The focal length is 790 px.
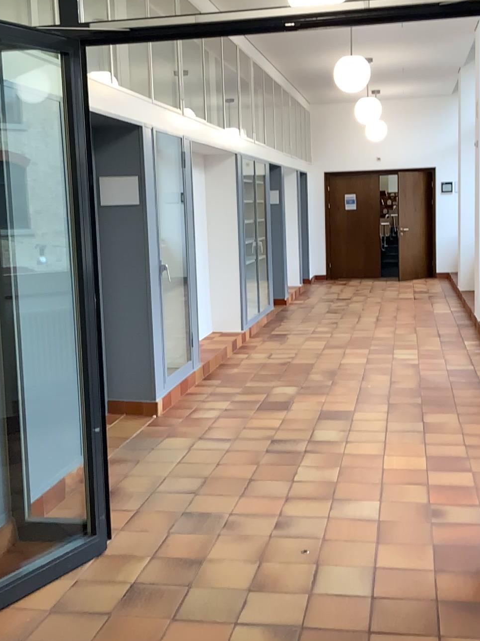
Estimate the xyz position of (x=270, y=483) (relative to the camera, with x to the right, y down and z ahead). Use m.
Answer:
(0.17, 0.89, 4.40)

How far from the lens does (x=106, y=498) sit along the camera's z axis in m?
3.83

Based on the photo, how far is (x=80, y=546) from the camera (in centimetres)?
355

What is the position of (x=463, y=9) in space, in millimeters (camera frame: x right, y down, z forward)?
(889, -1233, 3079)

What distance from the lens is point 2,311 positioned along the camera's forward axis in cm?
372

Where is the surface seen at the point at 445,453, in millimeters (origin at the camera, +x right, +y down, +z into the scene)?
(1234, 797, 4769)

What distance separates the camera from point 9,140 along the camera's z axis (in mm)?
3751

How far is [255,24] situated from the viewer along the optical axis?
336 centimetres

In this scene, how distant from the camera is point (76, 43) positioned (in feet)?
11.2

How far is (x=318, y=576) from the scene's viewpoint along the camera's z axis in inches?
130

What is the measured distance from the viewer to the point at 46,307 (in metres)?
4.19

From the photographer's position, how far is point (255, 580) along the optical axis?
10.8ft
